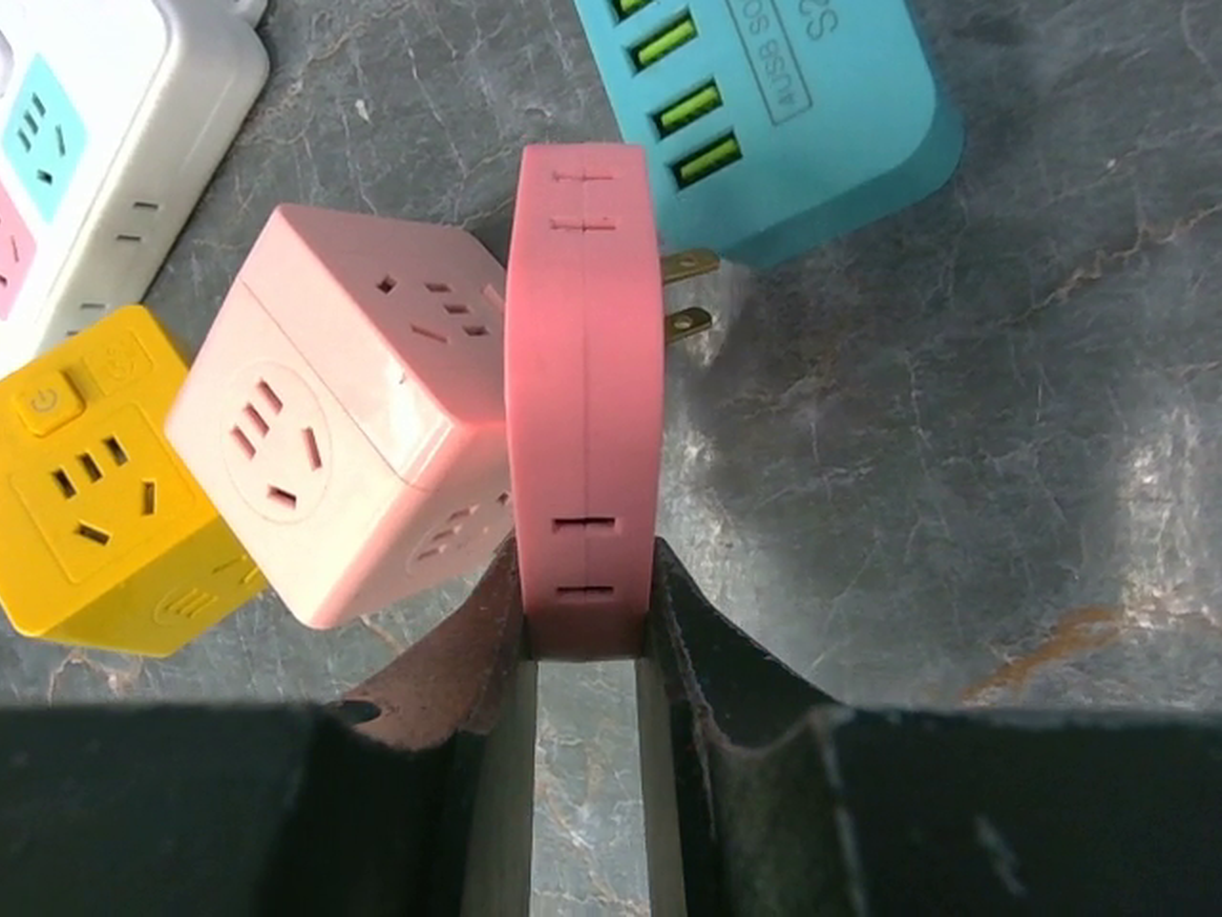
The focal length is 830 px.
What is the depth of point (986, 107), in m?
0.141
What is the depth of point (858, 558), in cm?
16.3
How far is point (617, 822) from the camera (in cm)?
20.3
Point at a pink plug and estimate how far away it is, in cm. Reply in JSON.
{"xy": [583, 363], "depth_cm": 8.8}
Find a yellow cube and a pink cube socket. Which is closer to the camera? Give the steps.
Yellow cube: pixel (81, 488), depth: about 18.0 cm
Pink cube socket: pixel (348, 430), depth: about 14.5 cm
Comparison: 14.5 < 18.0
Answer: pink cube socket
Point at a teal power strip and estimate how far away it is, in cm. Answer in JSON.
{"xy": [768, 96], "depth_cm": 12.9}
